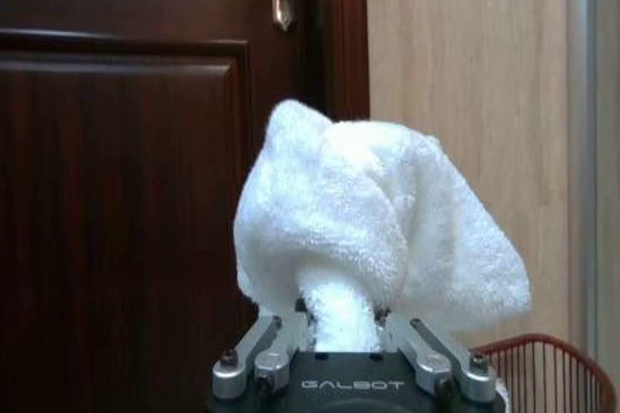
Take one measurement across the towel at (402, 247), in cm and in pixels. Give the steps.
Actual span ≈ 18.0 cm
Edges: (237, 209), (528, 276)
Span in pixels = sqrt((528 - 237)^2 + (276 - 209)^2) = 299 px
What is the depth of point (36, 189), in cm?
62.1
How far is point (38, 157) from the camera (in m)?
0.620
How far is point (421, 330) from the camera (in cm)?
16.9
